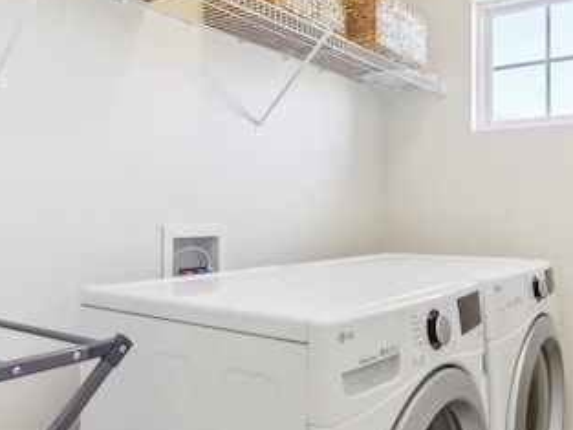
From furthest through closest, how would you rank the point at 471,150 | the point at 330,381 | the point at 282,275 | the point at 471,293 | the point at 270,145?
the point at 471,150 > the point at 270,145 > the point at 282,275 > the point at 471,293 > the point at 330,381

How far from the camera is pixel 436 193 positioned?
2.58 m

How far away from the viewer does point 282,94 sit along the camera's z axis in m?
1.99

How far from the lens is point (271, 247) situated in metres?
2.08

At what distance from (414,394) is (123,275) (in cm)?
88

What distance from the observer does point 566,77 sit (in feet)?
7.67

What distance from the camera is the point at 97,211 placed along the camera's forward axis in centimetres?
156

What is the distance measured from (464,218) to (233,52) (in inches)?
49.0

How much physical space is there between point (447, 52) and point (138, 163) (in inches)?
61.6

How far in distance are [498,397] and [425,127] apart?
4.94 feet

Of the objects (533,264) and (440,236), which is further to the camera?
(440,236)

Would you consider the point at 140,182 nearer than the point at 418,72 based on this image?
Yes

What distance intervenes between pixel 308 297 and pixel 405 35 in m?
1.40

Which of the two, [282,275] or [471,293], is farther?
[282,275]

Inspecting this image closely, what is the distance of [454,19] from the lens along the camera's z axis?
99.7 inches

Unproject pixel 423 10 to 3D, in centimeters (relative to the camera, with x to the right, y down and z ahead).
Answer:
(64, -95, 263)

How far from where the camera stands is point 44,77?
145 cm

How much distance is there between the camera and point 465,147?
250 cm

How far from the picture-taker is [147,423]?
1180 millimetres

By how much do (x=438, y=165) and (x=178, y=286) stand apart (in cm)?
157

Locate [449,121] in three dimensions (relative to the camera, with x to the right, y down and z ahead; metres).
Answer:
(0.74, -0.42, 2.55)

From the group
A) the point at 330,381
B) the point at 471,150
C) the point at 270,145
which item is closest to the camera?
the point at 330,381

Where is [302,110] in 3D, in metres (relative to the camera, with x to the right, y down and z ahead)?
(0.07, -0.41, 2.25)
